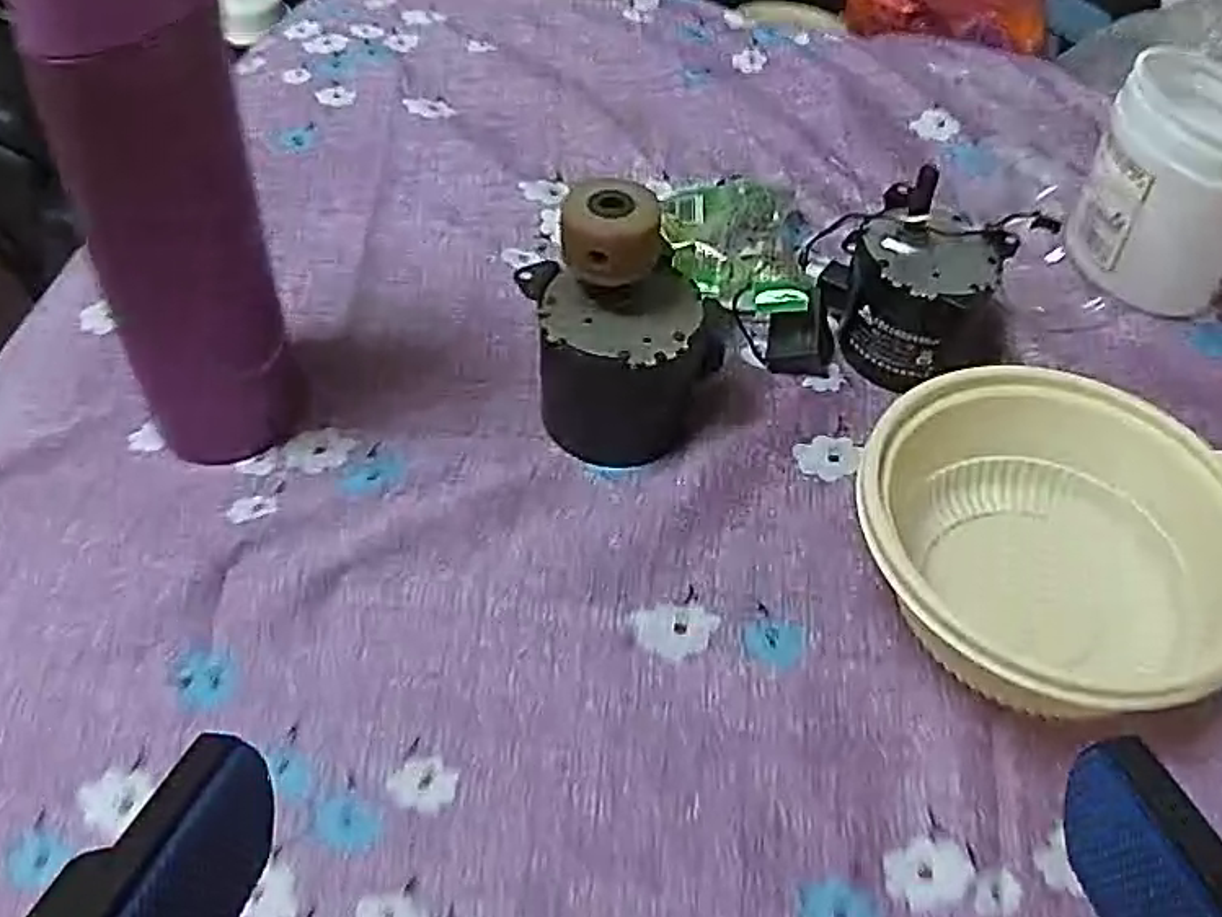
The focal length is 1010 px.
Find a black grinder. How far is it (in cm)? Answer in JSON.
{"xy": [624, 325], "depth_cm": 33.8}
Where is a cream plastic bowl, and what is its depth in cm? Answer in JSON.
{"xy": [1067, 545], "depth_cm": 35.6}
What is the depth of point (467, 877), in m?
0.268
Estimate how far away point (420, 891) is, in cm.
26.4
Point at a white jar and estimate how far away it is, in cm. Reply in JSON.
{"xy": [1195, 141], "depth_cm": 37.4}
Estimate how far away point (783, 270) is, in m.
0.398
